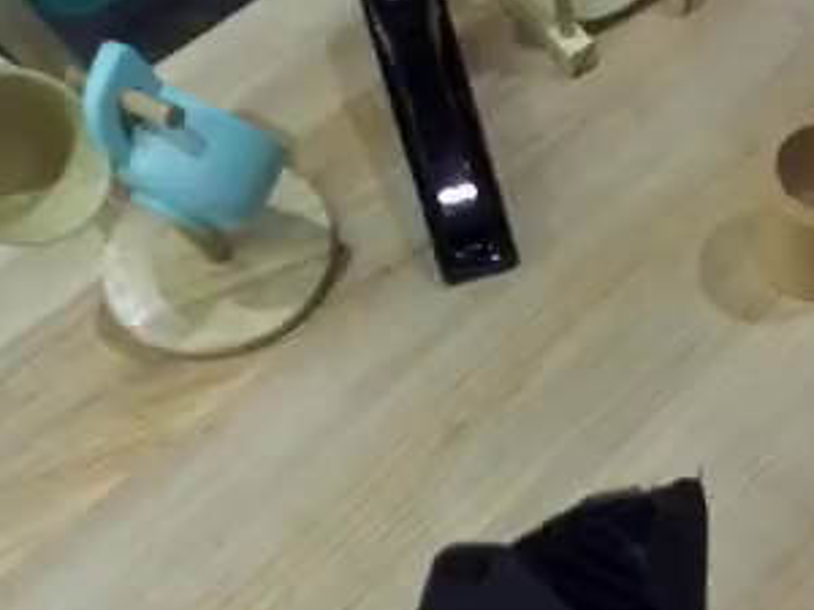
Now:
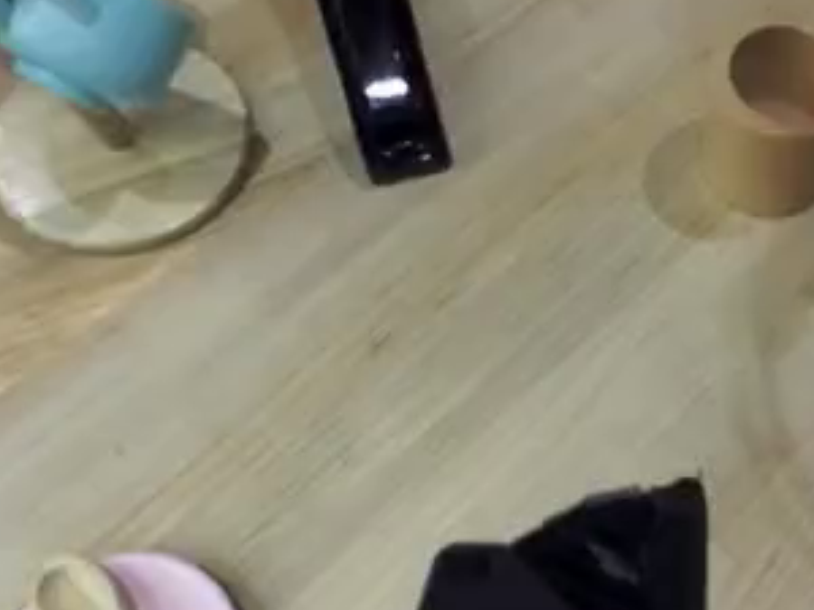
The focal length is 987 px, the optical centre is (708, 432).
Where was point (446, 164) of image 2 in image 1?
[514, 262]
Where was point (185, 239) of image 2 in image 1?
[277, 342]
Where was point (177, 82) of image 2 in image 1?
[272, 202]
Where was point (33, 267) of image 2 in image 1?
[141, 372]
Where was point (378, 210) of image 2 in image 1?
[452, 307]
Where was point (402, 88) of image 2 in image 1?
[472, 193]
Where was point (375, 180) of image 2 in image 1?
[449, 280]
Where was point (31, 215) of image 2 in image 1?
[140, 325]
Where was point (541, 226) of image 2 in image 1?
[603, 317]
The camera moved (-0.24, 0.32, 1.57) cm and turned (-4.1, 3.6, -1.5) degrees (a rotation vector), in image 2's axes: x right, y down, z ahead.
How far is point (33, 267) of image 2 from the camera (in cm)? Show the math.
Match in image 1: (141, 372)
Lens distortion: small
Corrected for the turn = (141, 372) rotated by (4.1, -3.6, 1.5) degrees = (53, 280)
Disparity in x = 53 - 33 = 20 px
Pixels from centre = 53 - 708 = -655 px
Depth = (focal length * move right - pixels from centre * move ahead) / disparity = (987 * (-0.24) - (-655) * 1.57) / 20 = (-236.88 - (-1028.35)) / 20 = 791.47 / 20 = 39.6 cm
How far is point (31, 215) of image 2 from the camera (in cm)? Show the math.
Match in image 1: (140, 325)
Lens distortion: small
Corrected for the turn = (140, 325) rotated by (4.1, -3.6, 1.5) degrees = (51, 231)
Disparity in x = 51 - 31 = 20 px
Pixels from centre = 51 - 708 = -657 px
Depth = (focal length * move right - pixels from centre * move ahead) / disparity = (987 * (-0.24) - (-657) * 1.57) / 20 = (-236.88 - (-1031.49)) / 20 = 794.61 / 20 = 39.7 cm
